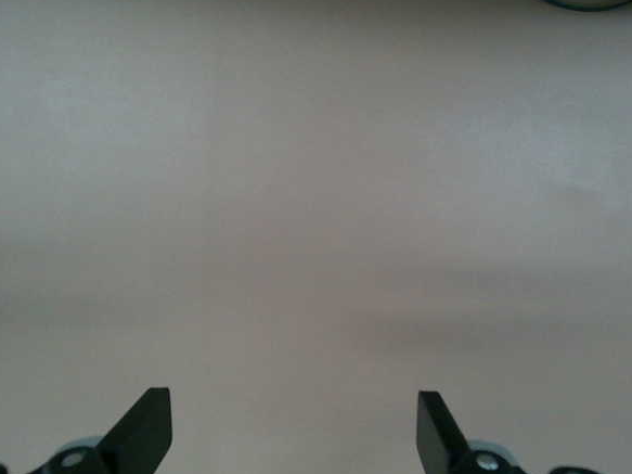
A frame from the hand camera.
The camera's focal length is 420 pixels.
Query: How far into the scene is the spot at pixel (217, 116), counting from the camera?
Result: 54.3 cm.
Query: How much distance separates the camera from the spot at pixel (356, 235)?
Result: 56.9 cm.
Query: distance camera the spot at pixel (330, 214)
Result: 56.4 cm.
Query: So how far away from us is the spot at pixel (153, 423) in this picture?
Result: 13.4 cm.
Query: how far away is the spot at pixel (416, 264) from the camera in this shot
Result: 57.7 cm.
Query: From this vantage point, how far off is the spot at pixel (64, 88)?
Result: 53.2 cm.
Query: How far back from the lens is the spot at pixel (31, 342)?
Result: 57.8 cm.
